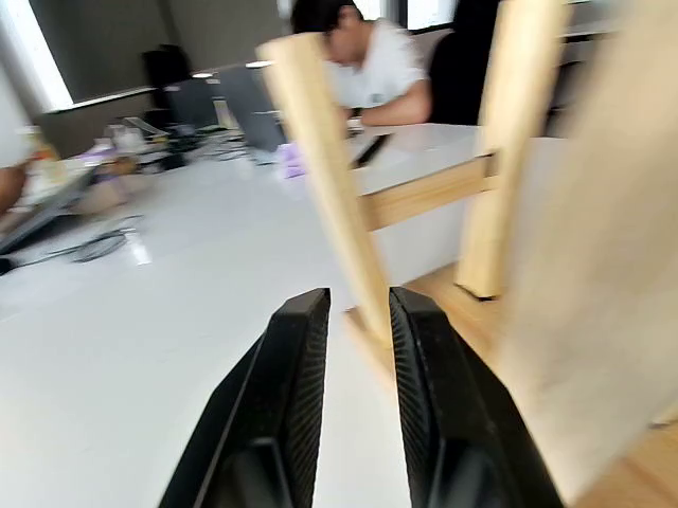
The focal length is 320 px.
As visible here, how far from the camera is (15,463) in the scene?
0.247m

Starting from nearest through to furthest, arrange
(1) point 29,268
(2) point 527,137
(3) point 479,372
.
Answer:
(3) point 479,372
(2) point 527,137
(1) point 29,268

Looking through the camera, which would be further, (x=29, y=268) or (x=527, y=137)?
(x=29, y=268)

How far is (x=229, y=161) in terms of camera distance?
954mm

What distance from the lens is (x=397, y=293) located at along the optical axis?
3.42 inches

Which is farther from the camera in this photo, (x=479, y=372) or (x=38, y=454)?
(x=38, y=454)

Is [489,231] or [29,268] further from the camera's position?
[29,268]

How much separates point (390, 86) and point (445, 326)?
3.684 feet

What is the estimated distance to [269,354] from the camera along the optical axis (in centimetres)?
6.4

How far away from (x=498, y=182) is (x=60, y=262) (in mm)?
676

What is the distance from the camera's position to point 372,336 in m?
0.258

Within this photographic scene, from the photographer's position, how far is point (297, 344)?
0.217 ft

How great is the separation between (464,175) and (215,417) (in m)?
0.224

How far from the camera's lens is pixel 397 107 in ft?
3.097

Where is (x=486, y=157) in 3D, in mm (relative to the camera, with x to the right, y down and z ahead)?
(99, -86, 235)

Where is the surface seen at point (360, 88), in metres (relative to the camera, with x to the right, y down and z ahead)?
(0.035, -0.645, 1.112)

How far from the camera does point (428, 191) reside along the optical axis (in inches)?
8.63

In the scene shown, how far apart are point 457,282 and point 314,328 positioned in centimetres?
26.2

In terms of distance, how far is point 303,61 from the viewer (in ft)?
0.486

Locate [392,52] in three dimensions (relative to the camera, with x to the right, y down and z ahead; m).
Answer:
(0.127, -0.678, 0.980)

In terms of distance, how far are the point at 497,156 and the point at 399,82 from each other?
0.888 meters

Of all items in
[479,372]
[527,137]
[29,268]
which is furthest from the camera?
[29,268]

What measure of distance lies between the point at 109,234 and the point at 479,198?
0.658 m
